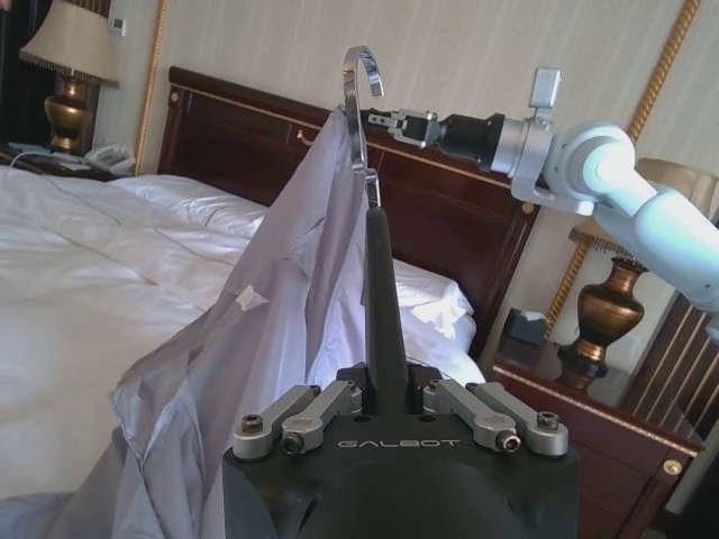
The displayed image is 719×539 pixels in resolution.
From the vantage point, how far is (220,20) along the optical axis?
2.197m

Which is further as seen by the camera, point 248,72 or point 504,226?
point 248,72

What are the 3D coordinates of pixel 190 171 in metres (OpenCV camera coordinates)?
(-0.910, -0.549, 2.323)

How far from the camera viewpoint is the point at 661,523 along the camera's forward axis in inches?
73.10

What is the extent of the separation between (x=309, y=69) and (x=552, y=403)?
1.751m

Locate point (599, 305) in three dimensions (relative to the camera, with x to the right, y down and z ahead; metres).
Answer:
(0.811, 0.106, 1.512)

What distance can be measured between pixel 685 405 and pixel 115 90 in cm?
319.5

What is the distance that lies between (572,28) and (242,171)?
61.40 inches

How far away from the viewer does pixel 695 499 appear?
5.868 feet

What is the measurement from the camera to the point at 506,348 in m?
1.523

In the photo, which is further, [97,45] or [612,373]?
[97,45]

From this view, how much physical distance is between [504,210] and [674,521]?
148.0 centimetres

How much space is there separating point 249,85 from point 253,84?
21 mm

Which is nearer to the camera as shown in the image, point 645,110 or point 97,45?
point 645,110

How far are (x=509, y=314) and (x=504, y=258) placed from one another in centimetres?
24.7

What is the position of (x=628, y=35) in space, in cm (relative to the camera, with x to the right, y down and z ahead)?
(97.4, -88.1, 161.2)

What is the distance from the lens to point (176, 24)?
2.291 meters

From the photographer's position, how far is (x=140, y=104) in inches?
96.56

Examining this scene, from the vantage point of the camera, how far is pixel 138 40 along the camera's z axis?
2394mm

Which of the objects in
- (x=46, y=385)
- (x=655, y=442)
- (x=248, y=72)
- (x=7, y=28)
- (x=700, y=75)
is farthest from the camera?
(x=7, y=28)

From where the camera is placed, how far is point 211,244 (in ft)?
4.451

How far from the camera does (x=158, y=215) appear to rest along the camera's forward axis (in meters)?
1.604

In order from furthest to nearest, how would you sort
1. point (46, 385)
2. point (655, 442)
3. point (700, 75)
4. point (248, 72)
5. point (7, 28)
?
point (7, 28), point (248, 72), point (700, 75), point (655, 442), point (46, 385)
